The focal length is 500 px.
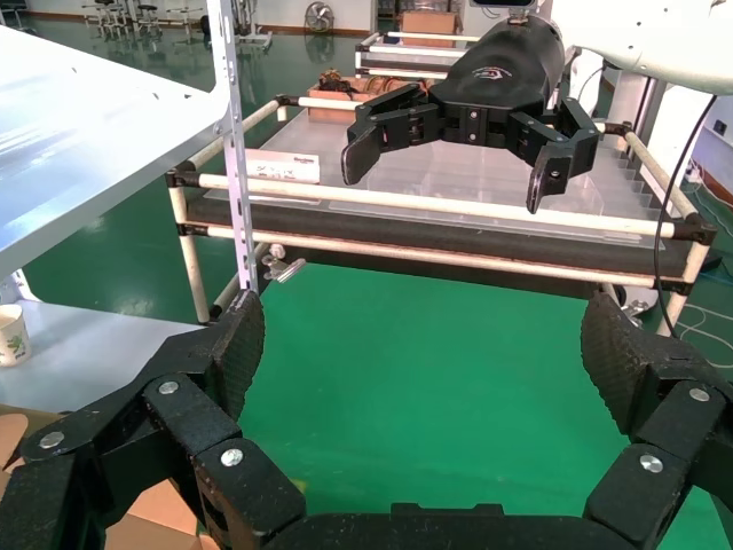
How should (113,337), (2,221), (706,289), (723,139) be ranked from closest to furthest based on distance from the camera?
(2,221) → (113,337) → (706,289) → (723,139)

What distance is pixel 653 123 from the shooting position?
1600mm

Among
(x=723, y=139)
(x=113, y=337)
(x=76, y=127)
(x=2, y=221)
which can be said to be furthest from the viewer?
(x=723, y=139)

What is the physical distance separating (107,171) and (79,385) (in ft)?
1.572

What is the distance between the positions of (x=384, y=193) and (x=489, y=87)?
69.8cm

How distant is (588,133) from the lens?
266 millimetres

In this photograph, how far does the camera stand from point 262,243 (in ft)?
3.827

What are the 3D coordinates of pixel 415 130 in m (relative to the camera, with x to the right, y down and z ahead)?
(0.032, -0.095, 0.326)

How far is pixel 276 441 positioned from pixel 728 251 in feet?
9.092

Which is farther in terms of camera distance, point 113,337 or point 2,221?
point 113,337

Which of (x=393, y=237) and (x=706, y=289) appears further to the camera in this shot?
(x=706, y=289)

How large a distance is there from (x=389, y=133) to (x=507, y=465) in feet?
1.281

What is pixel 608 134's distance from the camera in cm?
141.2

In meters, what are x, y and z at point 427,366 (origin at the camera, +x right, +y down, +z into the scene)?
(0.082, 0.121, 0.658)

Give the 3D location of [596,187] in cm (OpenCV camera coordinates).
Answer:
(53.9, -20.6, 113.5)

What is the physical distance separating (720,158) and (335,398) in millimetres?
3359

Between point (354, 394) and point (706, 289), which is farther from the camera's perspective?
point (706, 289)

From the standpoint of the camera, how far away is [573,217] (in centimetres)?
90.5

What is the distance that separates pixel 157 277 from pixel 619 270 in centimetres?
195.6

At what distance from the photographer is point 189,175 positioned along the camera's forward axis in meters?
1.068

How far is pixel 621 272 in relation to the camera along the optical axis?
94.4 centimetres

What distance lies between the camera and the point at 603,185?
1.157m

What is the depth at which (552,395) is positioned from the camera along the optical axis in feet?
2.016
